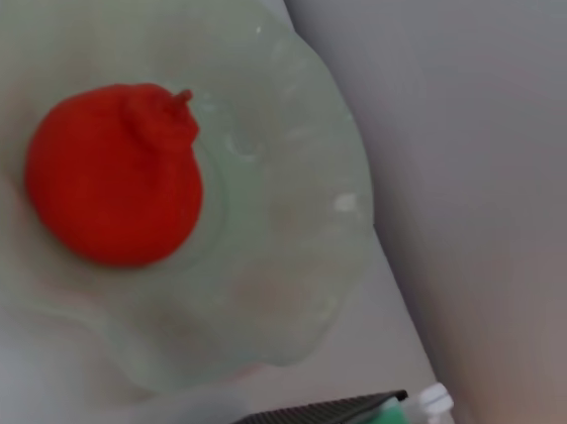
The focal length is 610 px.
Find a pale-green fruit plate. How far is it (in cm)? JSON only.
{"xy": [324, 219], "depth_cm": 34.0}
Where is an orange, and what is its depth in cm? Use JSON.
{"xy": [113, 189], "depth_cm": 26.5}
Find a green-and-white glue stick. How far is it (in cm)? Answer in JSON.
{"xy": [405, 414], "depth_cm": 21.7}
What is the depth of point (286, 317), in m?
0.313
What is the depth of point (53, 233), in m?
0.279
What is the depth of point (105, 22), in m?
0.313
